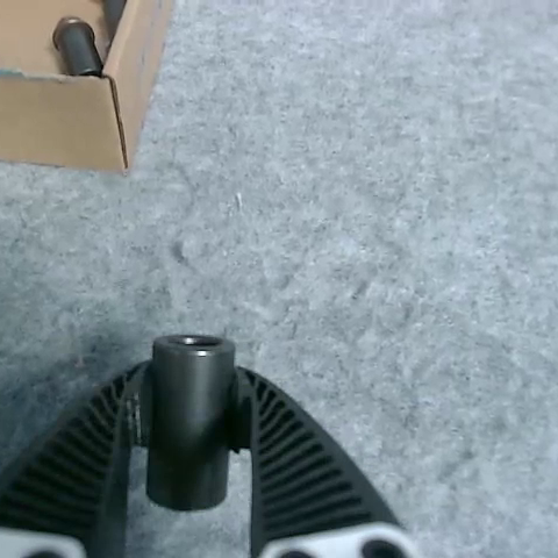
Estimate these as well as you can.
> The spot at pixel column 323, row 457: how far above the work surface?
7.6 cm
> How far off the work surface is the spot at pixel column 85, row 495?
8.5 cm
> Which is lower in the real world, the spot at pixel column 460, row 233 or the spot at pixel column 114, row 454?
the spot at pixel column 460, row 233
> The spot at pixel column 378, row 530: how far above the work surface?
9.0 cm
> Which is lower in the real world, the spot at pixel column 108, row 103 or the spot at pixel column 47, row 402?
the spot at pixel column 47, row 402
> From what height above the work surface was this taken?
17.4 cm
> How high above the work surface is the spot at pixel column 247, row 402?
6.0 cm
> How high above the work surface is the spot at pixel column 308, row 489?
8.1 cm
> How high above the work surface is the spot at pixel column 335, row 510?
8.4 cm
